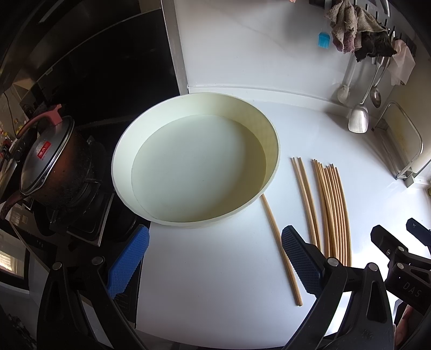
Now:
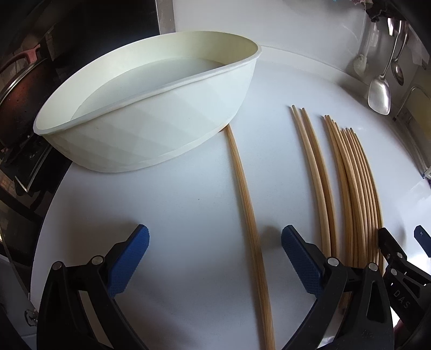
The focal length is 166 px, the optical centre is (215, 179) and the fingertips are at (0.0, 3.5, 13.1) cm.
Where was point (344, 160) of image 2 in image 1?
[325, 196]
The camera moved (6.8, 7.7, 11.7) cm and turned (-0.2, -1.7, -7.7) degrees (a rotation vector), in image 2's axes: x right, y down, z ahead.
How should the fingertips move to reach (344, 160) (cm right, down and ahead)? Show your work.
In image 1: (325, 196)
Lens distortion: too large to triangulate
Depth by eye ≈ 13.9 cm
Right of the camera ≈ 14.1 cm
Down from the camera ≈ -2.2 cm
From the fingertips = (right, down, depth) − fingertips = (14.1, -2.2, 13.9) − (0.0, 3.5, 13.1) = (14.1, -5.7, 0.8) cm
Is that point where the fingertips would close? no
